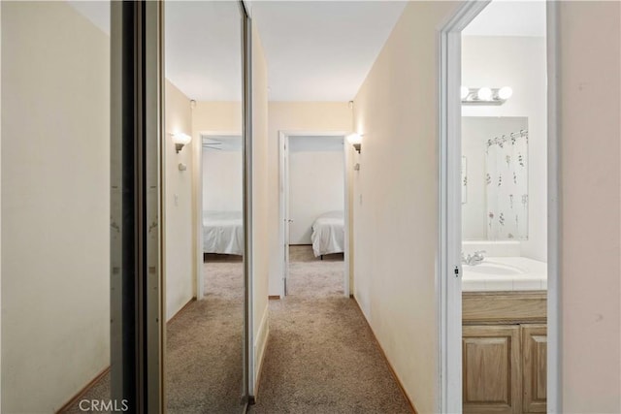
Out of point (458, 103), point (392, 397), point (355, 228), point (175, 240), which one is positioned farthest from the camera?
point (355, 228)

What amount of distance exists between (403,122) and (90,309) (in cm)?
202

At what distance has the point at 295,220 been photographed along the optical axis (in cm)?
872

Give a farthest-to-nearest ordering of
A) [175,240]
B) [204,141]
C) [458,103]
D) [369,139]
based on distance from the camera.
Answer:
1. [369,139]
2. [458,103]
3. [204,141]
4. [175,240]

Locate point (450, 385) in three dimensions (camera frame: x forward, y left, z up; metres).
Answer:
(1.59, -0.66, -0.85)

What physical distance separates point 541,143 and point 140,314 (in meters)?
2.77

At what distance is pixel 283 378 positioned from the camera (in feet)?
7.93

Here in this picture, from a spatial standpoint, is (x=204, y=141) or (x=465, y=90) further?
(x=465, y=90)

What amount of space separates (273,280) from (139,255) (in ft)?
11.8

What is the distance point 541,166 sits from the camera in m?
2.44

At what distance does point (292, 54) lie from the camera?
2.89 meters

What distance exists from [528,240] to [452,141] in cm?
144

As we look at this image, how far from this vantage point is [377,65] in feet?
9.62

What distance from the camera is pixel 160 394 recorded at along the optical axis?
0.81m

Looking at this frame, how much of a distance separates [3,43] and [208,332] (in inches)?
45.0

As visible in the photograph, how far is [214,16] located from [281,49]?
1449 mm

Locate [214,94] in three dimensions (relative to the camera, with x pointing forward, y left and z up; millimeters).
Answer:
(1435, 410, 483)

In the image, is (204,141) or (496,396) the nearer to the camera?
(204,141)

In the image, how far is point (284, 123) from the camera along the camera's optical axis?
4.30m

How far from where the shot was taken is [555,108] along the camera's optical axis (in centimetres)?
88

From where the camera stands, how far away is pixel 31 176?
0.44m

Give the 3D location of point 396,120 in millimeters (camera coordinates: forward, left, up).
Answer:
(2348, -602, 606)
